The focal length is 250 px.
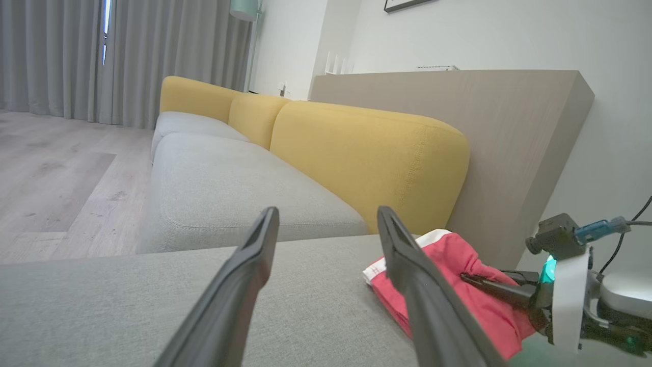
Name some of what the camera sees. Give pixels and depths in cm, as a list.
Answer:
- garment (453,265): 33.1 cm

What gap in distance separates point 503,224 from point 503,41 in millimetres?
823

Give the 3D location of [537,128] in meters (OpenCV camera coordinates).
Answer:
(0.627, -0.199, 0.724)

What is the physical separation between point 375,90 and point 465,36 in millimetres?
487

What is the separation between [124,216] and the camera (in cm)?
104.4

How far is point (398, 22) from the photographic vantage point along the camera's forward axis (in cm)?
152.4

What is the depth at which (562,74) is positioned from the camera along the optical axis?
0.68 m

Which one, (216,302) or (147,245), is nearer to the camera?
(216,302)

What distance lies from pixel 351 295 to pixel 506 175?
741 millimetres

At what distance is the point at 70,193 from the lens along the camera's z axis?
110.6 centimetres

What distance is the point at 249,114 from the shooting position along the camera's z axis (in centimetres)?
192.4

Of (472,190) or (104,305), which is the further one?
(472,190)

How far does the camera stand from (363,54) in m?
1.77

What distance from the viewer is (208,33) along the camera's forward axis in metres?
2.91

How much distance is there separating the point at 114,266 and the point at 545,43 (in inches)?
56.16

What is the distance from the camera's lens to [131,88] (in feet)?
8.89

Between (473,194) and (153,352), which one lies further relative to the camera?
(473,194)

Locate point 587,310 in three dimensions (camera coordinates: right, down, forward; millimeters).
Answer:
(233, 103, 210)
